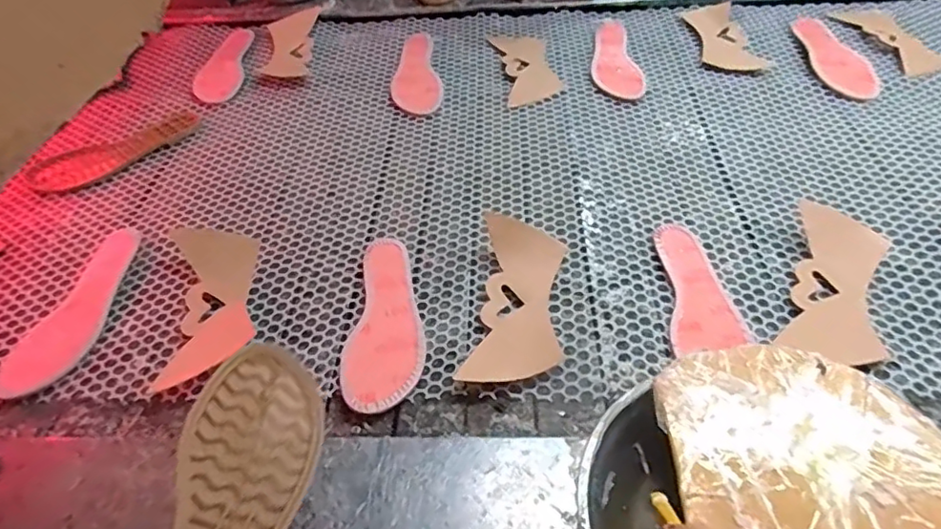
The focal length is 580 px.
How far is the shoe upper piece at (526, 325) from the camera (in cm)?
62.7
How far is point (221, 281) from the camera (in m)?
0.646
